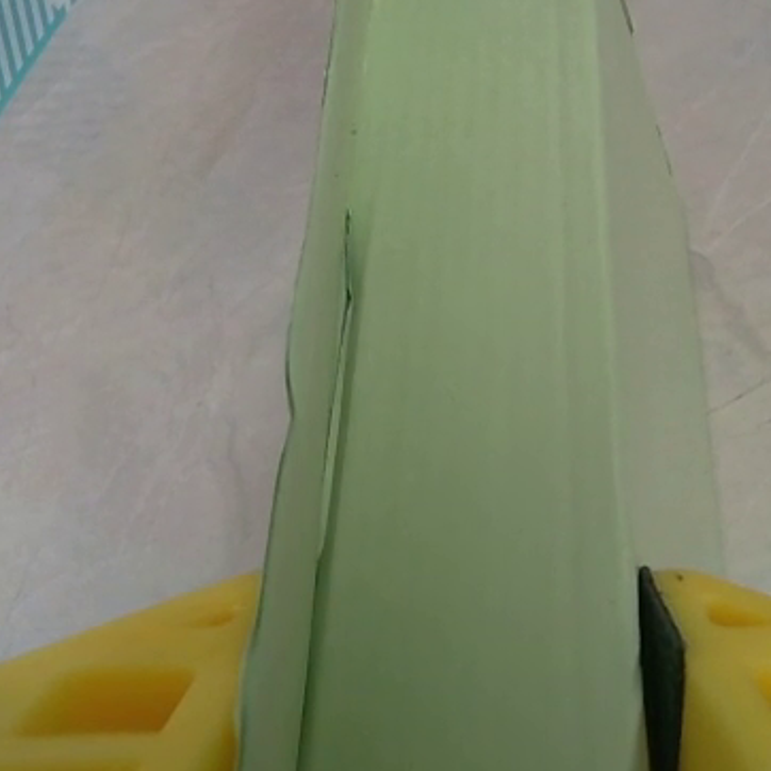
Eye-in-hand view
[INFO] TCP correction for the paper box at (499, 388): right: 0 cm and up: 2 cm
[INFO] the paper box at (499, 388) depth (from camera): 9 cm
